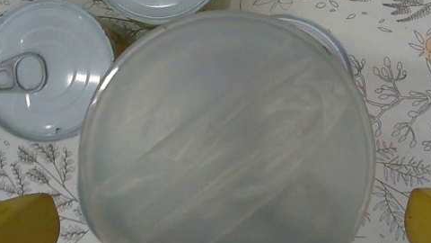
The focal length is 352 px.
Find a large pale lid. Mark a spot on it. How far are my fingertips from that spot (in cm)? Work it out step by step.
Where the fingertips would meet: pixel (232, 209), depth ≈ 9.3 cm
Large pale lid: pixel (225, 147), depth ≈ 8.7 cm
Ahead = object depth − fingertip depth = 8.7 − 9.3 = -0.6 cm
Right of the fingertips ≈ -0.2 cm
Down from the fingertips ≈ -1.8 cm
Total distance = √(ahead² + right² + down²) = √((-0.6)² + (-0.2)² + (-1.8)²) = 1.9 cm
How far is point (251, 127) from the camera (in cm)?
8.7
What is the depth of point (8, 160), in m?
0.241
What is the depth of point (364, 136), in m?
0.087
